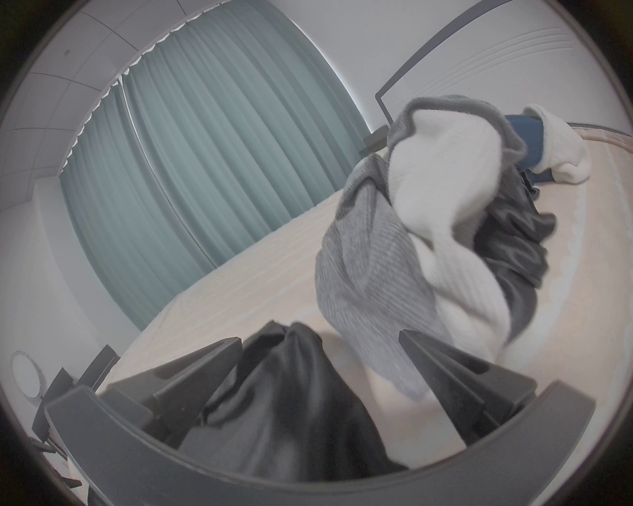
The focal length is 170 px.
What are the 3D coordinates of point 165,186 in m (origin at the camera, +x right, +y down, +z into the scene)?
(-1.249, -0.552, 1.073)

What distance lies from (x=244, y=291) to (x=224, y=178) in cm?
115.8

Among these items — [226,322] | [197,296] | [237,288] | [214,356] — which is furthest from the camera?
[197,296]

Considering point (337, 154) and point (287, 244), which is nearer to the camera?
point (287, 244)

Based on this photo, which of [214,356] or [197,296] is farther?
[197,296]

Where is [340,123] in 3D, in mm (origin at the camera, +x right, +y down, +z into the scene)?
(200, -1056, 1185)

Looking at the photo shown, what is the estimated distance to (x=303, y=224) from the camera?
2.158 ft

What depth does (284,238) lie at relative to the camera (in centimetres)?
63.7

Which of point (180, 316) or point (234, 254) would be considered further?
point (234, 254)

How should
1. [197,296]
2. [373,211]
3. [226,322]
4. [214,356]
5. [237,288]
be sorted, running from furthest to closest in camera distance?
1. [197,296]
2. [237,288]
3. [226,322]
4. [373,211]
5. [214,356]

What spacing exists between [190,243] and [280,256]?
126.8cm

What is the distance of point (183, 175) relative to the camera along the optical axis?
1078 millimetres

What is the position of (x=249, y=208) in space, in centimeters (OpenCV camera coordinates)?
(-51.8, -34.4, 125.2)

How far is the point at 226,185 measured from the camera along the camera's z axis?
116.6 centimetres

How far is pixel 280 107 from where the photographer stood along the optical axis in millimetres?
1051

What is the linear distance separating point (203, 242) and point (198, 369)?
1.51 metres

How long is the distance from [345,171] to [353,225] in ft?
4.55

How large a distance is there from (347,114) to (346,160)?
41.3cm

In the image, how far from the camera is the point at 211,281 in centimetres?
75.1

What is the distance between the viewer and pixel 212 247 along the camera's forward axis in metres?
1.29

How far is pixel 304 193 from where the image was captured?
4.252 feet

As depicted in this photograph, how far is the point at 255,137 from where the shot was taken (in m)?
1.09

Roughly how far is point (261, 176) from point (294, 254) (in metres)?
1.06
